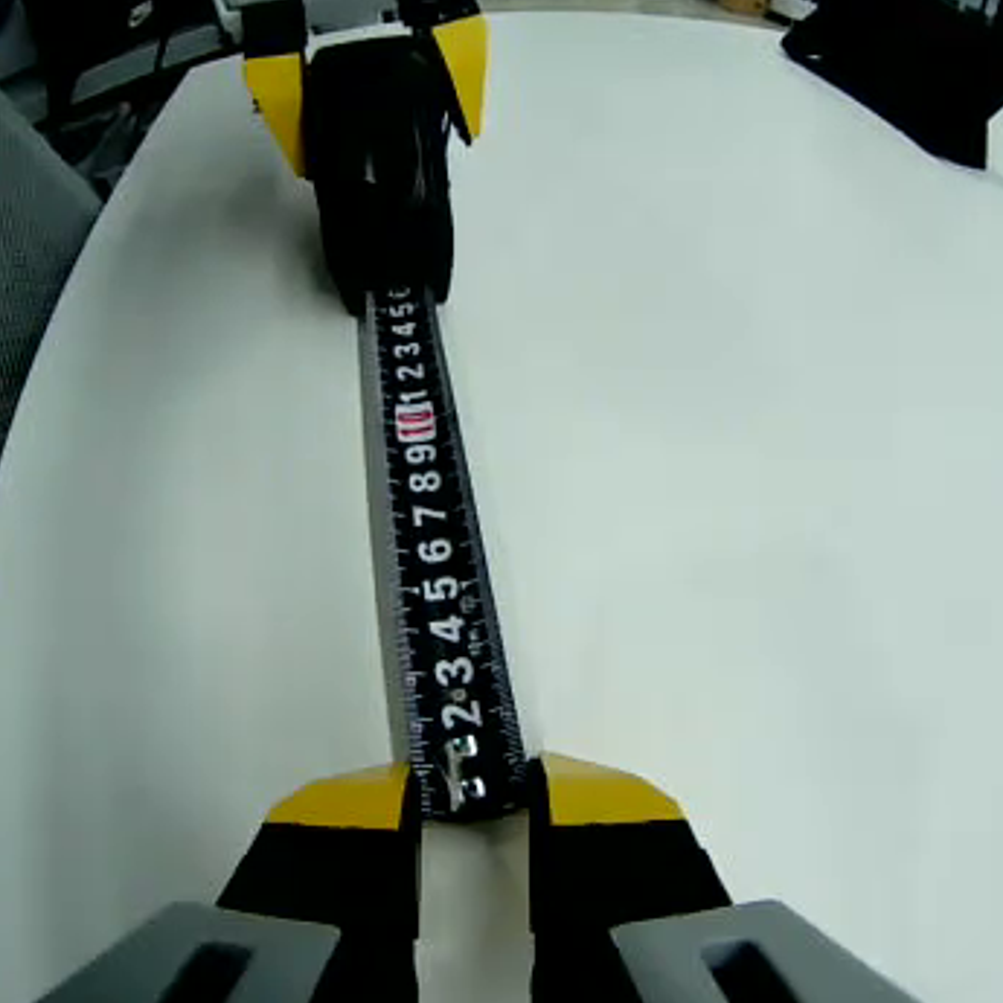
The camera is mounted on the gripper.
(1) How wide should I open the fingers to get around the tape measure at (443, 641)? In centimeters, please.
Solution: It's about 2.4 cm across.
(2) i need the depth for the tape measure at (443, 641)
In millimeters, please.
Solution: Maybe 134 mm.
